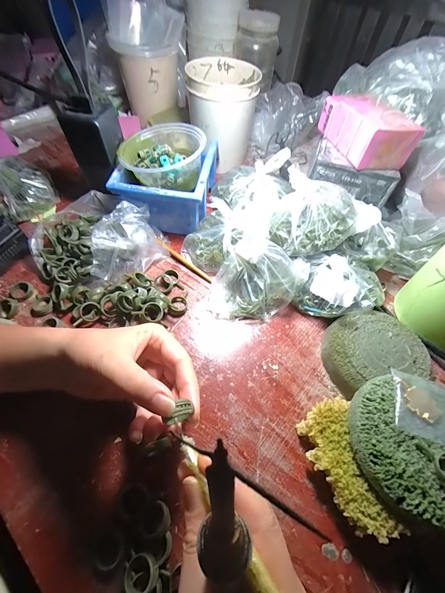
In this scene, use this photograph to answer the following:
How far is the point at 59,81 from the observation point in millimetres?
447

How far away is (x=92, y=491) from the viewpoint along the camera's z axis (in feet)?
0.702

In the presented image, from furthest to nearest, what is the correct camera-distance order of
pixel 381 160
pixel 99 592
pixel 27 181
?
1. pixel 27 181
2. pixel 381 160
3. pixel 99 592

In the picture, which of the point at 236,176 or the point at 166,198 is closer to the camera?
the point at 166,198

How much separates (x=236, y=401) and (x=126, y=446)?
0.112 metres

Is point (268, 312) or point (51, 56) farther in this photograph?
point (51, 56)

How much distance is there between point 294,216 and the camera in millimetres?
297

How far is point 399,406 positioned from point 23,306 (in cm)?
40.5

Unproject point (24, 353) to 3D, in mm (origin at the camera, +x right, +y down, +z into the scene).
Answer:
(-164, 47, 206)

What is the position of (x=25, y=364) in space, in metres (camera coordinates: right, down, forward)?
(-0.164, 0.057, 0.207)

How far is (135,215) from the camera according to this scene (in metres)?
0.316

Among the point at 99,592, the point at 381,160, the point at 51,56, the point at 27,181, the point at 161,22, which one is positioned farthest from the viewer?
the point at 51,56

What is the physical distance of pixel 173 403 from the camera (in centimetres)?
16.7

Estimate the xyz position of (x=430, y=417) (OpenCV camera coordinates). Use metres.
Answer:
(0.164, 0.096, 0.197)

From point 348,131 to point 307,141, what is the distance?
0.818 ft

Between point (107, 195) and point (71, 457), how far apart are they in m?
0.297

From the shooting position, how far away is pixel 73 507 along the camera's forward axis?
0.207 meters

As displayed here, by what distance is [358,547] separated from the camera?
20.3cm

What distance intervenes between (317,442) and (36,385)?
0.837 ft

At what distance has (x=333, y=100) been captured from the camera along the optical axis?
14.32 inches

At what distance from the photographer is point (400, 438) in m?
0.193

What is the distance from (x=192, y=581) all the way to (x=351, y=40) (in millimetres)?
1403

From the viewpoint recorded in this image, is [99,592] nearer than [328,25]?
Yes
